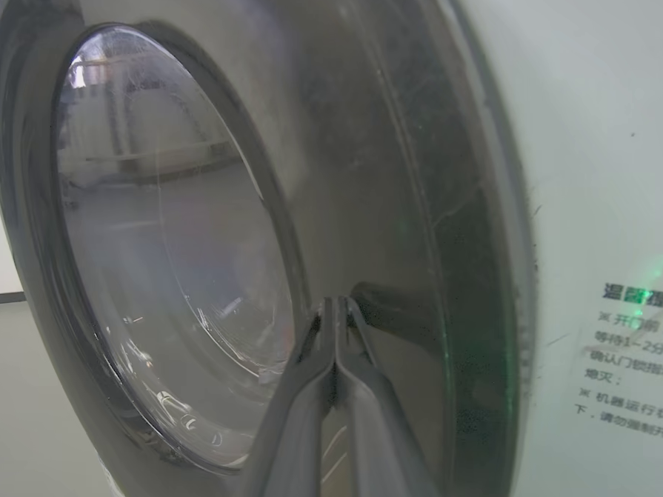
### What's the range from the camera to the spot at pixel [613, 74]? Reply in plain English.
From where the picture was taken, the spot at pixel [613, 74] is about 77 mm away.

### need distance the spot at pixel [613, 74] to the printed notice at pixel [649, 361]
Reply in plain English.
The segment joining the spot at pixel [613, 74] and the printed notice at pixel [649, 361] has a length of 65 mm.

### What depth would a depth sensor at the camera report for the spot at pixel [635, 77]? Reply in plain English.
Seen from the camera, the spot at pixel [635, 77] lies at a depth of 75 mm.

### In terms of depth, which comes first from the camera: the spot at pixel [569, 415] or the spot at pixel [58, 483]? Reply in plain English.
Between the spot at pixel [569, 415] and the spot at pixel [58, 483], the one closer to the camera is the spot at pixel [569, 415].

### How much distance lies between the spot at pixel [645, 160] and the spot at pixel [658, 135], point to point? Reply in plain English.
The estimated distance from the spot at pixel [658, 135] to the spot at pixel [645, 160] is 5 mm.

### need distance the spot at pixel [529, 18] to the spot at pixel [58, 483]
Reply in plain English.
The spot at pixel [529, 18] and the spot at pixel [58, 483] sit about 861 mm from each other.

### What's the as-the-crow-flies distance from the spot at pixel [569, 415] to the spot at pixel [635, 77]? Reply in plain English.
Between the spot at pixel [569, 415] and the spot at pixel [635, 77], the distance is 83 mm.

